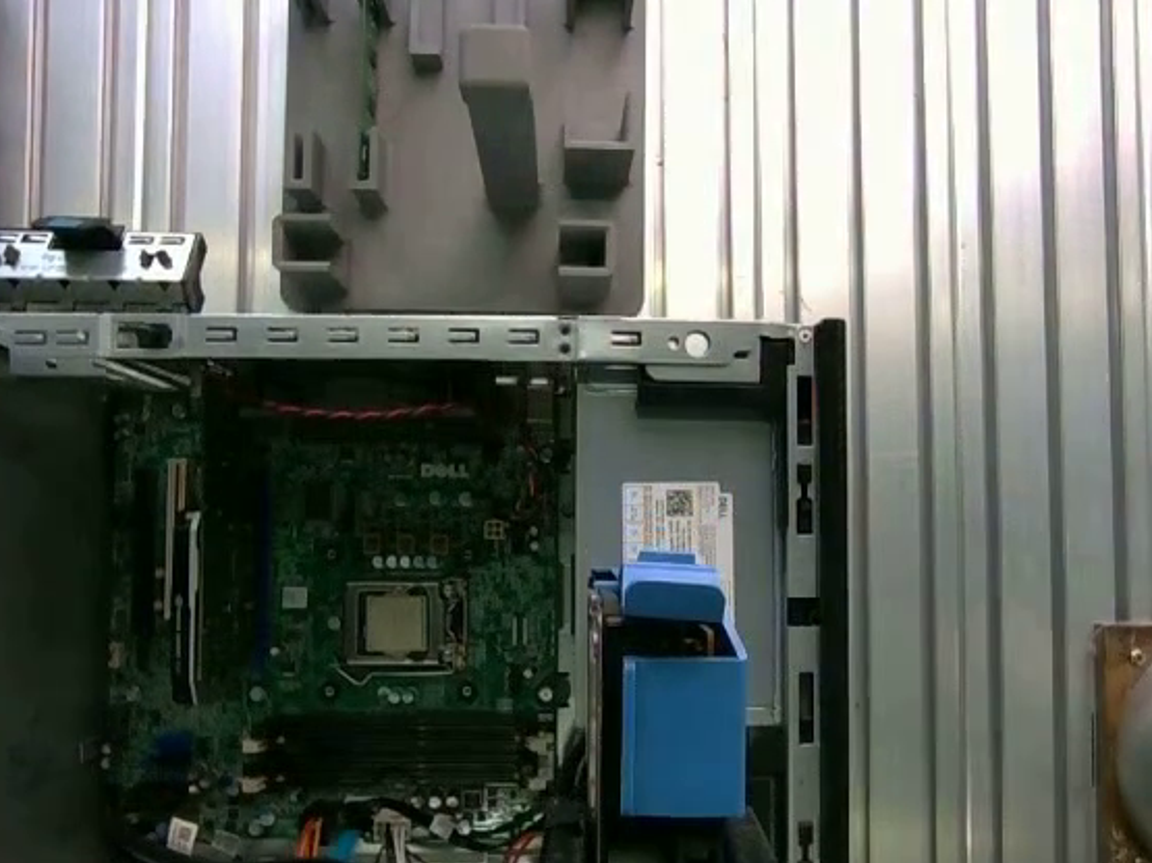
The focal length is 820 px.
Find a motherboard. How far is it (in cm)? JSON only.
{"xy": [339, 571], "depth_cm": 44.8}
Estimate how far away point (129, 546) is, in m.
0.444
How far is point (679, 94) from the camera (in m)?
0.487
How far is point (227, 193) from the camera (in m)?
0.472
